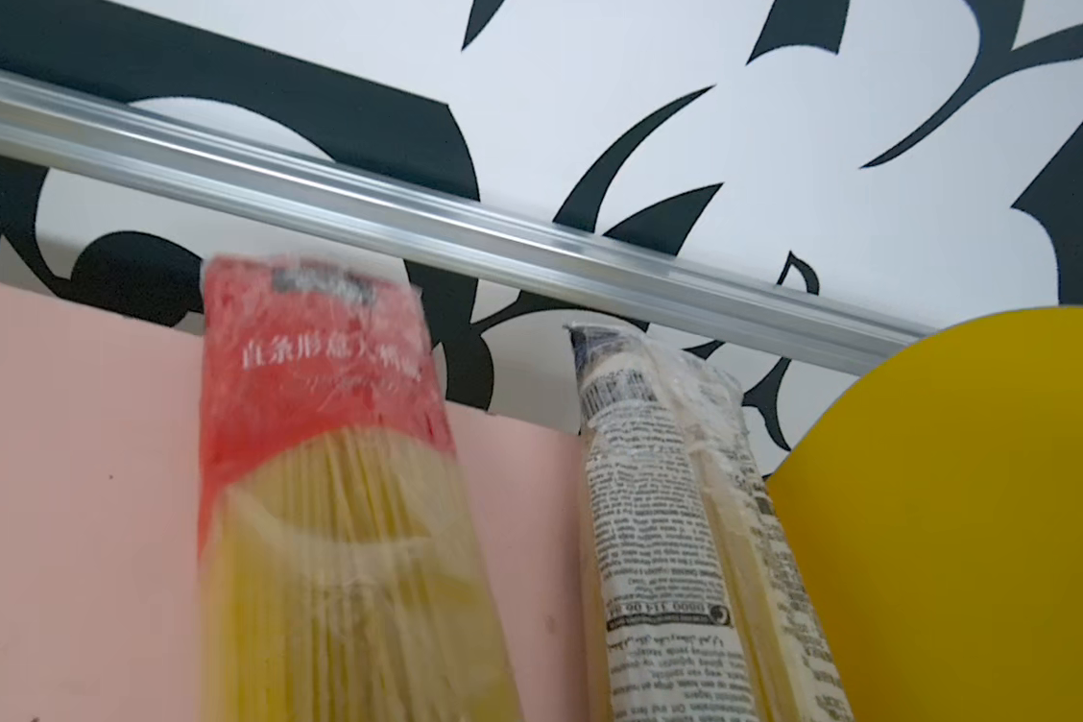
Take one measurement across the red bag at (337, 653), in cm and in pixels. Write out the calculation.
Physical size ≈ 7.2 cm
Endpoints: (203, 685), (499, 615)
Size in pixels = sqrt((499 - 203)^2 + (685 - 615)^2) = 304 px
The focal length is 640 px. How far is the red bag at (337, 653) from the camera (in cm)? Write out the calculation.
Distance = focal length * physical size / size in pixels = 640 * 7.2 / 304 = 15.2 cm
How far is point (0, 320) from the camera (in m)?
0.227
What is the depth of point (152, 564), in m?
0.185
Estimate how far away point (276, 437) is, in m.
0.188
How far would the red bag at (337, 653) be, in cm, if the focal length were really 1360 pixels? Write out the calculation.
Distance = focal length * physical size / size in pixels = 1360 * 7.2 / 304 = 32.2 cm
